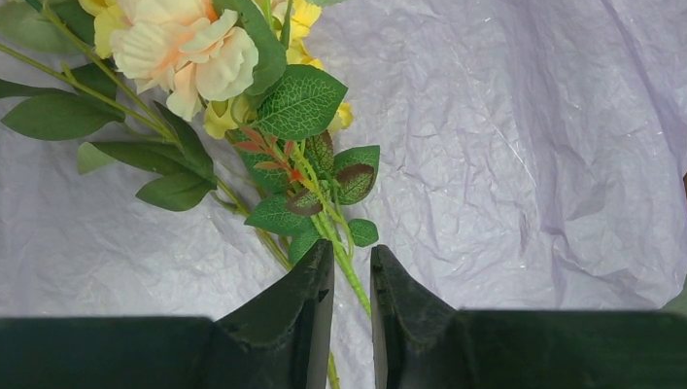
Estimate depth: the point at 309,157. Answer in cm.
21.1 centimeters
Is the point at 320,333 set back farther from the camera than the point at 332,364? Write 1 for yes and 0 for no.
0
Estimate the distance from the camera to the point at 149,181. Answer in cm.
23.9 centimeters
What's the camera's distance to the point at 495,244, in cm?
33.1 centimeters
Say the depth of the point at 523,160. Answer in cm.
32.2 centimeters
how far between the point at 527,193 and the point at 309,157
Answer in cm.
20.1 centimeters
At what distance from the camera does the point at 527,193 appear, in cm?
32.8 centimeters
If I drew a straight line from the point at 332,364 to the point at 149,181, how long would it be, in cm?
17.8 centimeters
